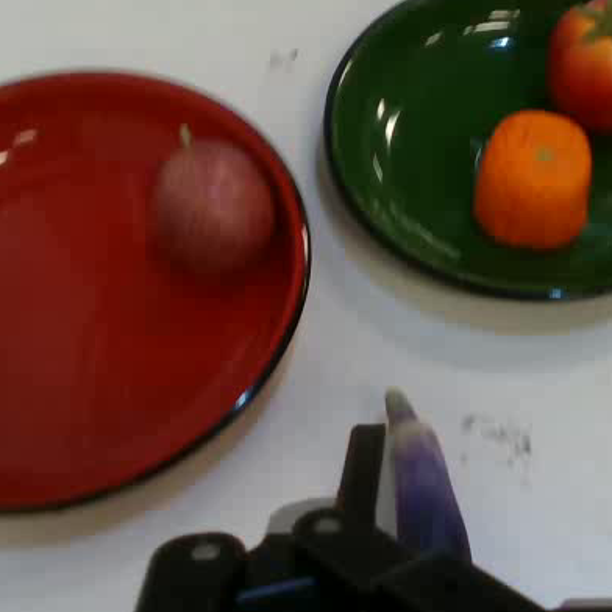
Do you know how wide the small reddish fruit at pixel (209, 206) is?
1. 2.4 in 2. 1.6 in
1.

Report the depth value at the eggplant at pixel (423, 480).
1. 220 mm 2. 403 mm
2.

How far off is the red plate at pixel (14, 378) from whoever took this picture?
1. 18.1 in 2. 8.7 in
1.

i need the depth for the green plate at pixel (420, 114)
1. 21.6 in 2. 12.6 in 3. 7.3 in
1.

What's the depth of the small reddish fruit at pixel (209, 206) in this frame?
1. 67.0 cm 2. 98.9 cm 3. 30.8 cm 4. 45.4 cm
4.

